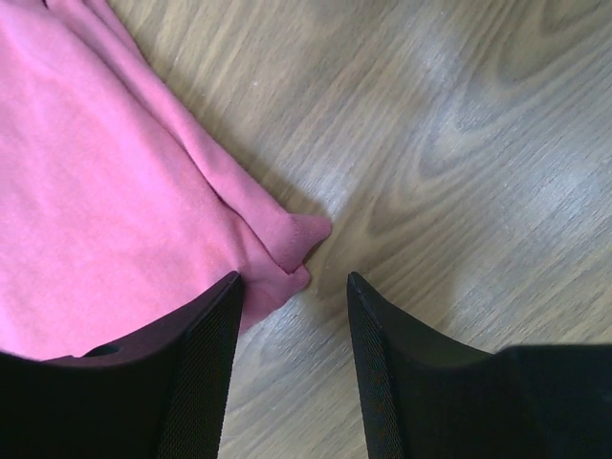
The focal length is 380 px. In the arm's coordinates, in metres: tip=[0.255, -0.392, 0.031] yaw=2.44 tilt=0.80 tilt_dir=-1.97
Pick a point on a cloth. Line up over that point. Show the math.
Cloth: pixel (128, 210)
Where the gripper would land: (292, 281)
Error right in the image ≈ -0.069 m
Error up in the image ≈ 0.027 m
Image right, in the arm's axes = (cos(yaw), sin(yaw)) = (cos(2.44), sin(2.44)) = (-0.764, 0.645)
Image up, in the arm's axes = (-sin(yaw), cos(yaw)) = (-0.645, -0.764)
Move = error right · image right + error up · image up = -0.069 · (-0.764, 0.645) + 0.027 · (-0.645, -0.764) = (0.035, -0.065) m
Goal = tip + move = (0.255, -0.392) + (0.035, -0.065) = (0.290, -0.457) m
Length of the move = √(0.035² + (-0.065)²) = 0.074 m
Already lined up (within 0.02 m)? 0.074 ≥ 0.02, so no
